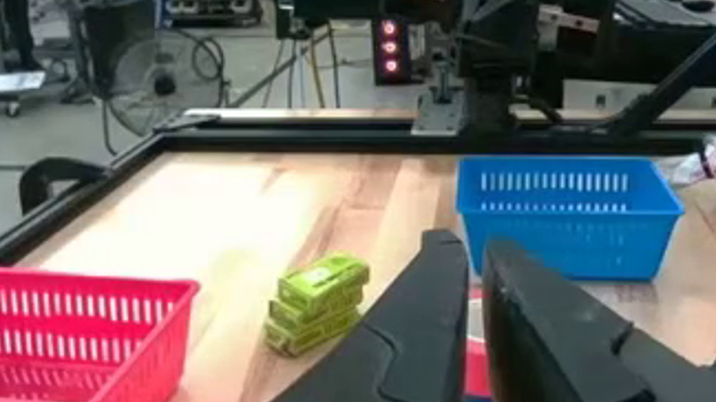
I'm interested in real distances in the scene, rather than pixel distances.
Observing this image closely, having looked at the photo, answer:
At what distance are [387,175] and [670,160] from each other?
29.8 centimetres

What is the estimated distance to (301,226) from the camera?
61.2 cm

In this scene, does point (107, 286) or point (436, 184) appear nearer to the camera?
point (107, 286)

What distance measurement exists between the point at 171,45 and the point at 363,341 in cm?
368.8

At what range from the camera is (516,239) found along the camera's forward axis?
0.508m

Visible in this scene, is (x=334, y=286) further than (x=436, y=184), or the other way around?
(x=436, y=184)

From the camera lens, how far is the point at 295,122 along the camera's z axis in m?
0.850

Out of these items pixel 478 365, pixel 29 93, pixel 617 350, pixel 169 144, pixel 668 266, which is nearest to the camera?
pixel 617 350

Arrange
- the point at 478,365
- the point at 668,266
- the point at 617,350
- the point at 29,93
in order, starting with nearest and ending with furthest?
the point at 617,350 → the point at 478,365 → the point at 668,266 → the point at 29,93

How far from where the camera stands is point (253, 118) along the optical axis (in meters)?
0.870

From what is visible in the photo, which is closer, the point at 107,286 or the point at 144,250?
the point at 107,286

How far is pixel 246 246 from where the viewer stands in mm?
580

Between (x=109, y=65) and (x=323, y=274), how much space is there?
3327 millimetres

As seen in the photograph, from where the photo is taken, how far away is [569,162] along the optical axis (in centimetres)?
59.9

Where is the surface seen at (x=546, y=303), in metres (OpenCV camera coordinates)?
(0.021, 0.012, 0.081)

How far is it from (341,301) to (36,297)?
17.8cm

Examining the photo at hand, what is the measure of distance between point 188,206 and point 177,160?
0.454 ft

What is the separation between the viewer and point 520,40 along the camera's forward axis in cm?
56.5

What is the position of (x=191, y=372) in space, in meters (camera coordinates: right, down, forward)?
(-0.095, 0.097, 0.428)

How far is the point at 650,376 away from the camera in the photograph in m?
0.064

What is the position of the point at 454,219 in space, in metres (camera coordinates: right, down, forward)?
(0.083, 0.015, 0.610)

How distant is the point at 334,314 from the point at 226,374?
0.076 metres

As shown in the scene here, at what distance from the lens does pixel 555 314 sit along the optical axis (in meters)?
0.078
